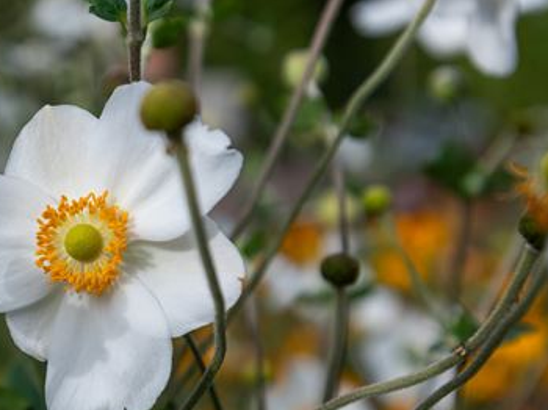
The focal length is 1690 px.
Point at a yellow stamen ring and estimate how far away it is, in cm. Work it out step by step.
Pixel: (82, 243)
Edges: (79, 290), (86, 194)
Size in pixels = √((86 - 79)² + (290 - 194)²) = 96 px
Actual size ≈ 2.0 cm
Distance = focal length · actual size / size in pixels = 1690 · 2.0 / 96 = 35.2 cm
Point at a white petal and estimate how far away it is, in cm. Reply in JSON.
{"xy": [107, 359], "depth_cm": 34.4}
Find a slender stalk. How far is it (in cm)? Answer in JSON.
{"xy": [313, 61], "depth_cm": 37.3}
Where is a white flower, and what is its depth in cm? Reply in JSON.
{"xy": [86, 252], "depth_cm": 34.7}
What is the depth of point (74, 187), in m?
0.355
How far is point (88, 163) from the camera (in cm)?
35.1
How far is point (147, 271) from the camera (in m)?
0.352
